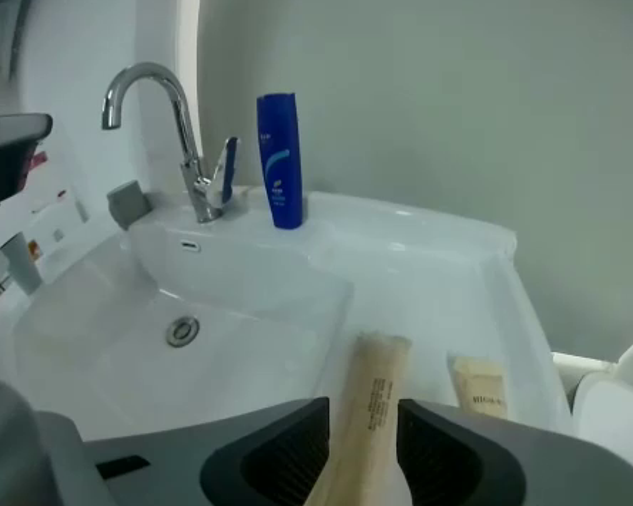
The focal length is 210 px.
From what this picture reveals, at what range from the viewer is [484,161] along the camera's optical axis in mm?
308

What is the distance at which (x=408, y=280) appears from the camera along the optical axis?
26.3 cm

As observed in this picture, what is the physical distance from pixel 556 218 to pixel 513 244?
0.617 feet

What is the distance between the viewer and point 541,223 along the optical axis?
29.1 cm

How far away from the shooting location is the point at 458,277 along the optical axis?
0.253 m

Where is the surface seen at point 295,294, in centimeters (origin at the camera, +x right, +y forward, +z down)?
(-3.3, 33.0, 6.2)

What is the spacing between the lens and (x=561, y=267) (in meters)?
0.294

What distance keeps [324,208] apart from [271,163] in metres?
0.105

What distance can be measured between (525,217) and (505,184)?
8.4cm

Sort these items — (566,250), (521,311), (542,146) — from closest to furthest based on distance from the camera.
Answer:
(521,311)
(542,146)
(566,250)

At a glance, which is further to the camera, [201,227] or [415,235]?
[201,227]

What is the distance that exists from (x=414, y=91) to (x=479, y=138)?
0.458 feet

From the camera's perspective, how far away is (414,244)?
30.8 cm

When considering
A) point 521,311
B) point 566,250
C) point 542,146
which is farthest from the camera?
point 566,250

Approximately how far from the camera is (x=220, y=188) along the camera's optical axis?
345 mm

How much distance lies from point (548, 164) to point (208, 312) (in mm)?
684

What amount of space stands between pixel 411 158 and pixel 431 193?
0.252ft

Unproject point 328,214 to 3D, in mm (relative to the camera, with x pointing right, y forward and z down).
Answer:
(18, 348, -62)

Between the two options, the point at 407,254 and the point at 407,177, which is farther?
the point at 407,177

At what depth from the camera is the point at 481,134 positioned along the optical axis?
290 millimetres

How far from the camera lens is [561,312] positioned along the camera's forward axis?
320mm

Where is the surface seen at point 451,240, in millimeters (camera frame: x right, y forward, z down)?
(201, 287, -26)

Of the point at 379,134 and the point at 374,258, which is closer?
the point at 374,258
